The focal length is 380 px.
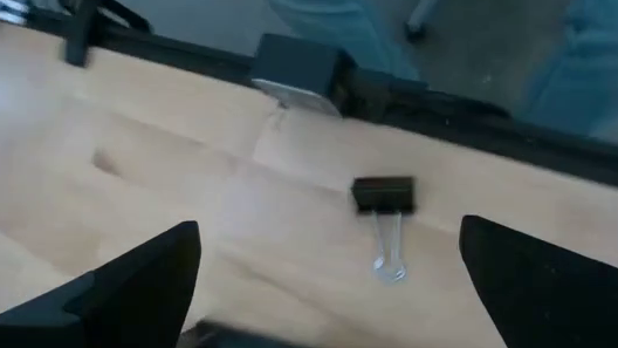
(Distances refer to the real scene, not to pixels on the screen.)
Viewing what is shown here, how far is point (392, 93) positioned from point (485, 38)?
622 millimetres

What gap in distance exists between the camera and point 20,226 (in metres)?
0.321

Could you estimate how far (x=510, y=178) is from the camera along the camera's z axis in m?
0.190

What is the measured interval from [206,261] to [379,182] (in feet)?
0.416

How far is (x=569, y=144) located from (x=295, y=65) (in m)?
0.134

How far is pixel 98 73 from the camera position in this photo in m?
0.292

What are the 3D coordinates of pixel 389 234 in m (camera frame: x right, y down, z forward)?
(0.043, 0.033, 0.210)

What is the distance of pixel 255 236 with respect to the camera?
0.782ft

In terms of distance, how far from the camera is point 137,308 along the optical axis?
72 mm

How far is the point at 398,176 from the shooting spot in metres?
0.209

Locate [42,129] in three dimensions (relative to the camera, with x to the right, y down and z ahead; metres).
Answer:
(-0.231, -0.038, 0.314)

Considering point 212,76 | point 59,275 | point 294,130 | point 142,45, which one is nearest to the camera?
point 294,130

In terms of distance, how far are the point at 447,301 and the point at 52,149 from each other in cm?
32.1

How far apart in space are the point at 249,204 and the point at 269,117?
56mm

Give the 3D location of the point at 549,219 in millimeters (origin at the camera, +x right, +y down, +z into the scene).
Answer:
(114, 22, 184)

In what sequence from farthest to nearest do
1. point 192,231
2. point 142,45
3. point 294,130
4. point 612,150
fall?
point 142,45 > point 294,130 > point 612,150 > point 192,231

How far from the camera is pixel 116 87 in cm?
28.5

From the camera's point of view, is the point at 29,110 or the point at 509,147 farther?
the point at 29,110

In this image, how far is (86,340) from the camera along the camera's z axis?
0.057 metres

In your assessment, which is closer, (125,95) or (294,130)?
(294,130)

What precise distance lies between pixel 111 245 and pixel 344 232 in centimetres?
18.3

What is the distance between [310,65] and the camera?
0.172 metres

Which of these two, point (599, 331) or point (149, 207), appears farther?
point (149, 207)
